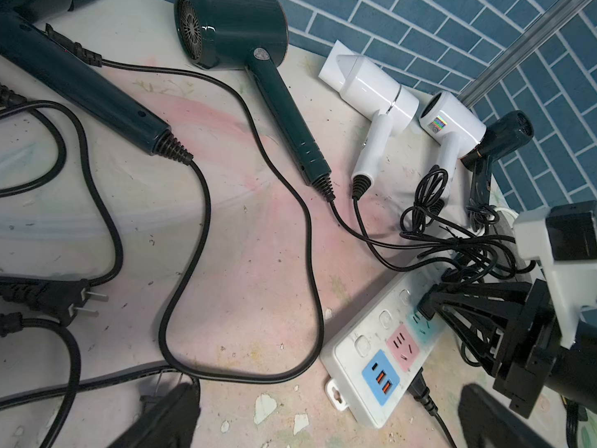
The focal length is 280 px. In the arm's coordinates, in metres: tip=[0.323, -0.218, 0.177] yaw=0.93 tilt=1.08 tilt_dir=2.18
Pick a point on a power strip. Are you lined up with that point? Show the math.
Power strip: pixel (373, 357)
Spot straight below the gripper: (223, 393)
Offset right in the image ≈ 0.125 m
Offset up in the image ≈ 0.028 m
Image right, in the arm's axes = (cos(yaw), sin(yaw)) = (cos(0.93), sin(0.93)) = (0.598, 0.802)
Image up, in the arm's axes = (-sin(yaw), cos(yaw)) = (-0.802, 0.598)
Move = offset right × image right + offset up × image up = 0.125 × (0.598, 0.802) + 0.028 × (-0.802, 0.598) = (0.052, 0.117) m
Target = tip + move = (0.323, -0.218) + (0.052, 0.117) = (0.375, -0.101) m
Length of the move = √(0.052² + 0.117²) = 0.128 m
Lined up (within 0.02 m)? 0.128 ≥ 0.02, so no
